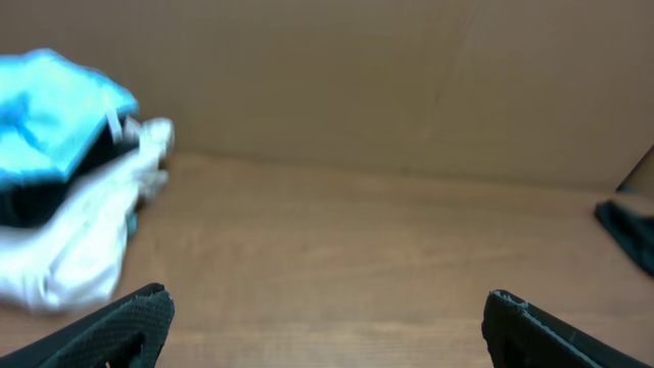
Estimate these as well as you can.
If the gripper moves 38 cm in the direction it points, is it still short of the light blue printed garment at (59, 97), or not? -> no
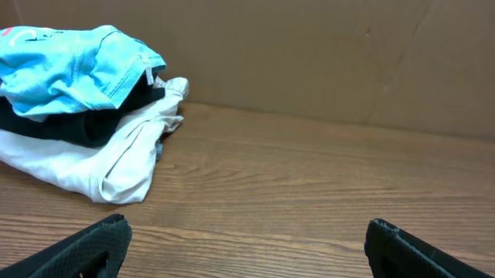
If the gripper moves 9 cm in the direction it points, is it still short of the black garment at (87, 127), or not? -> yes
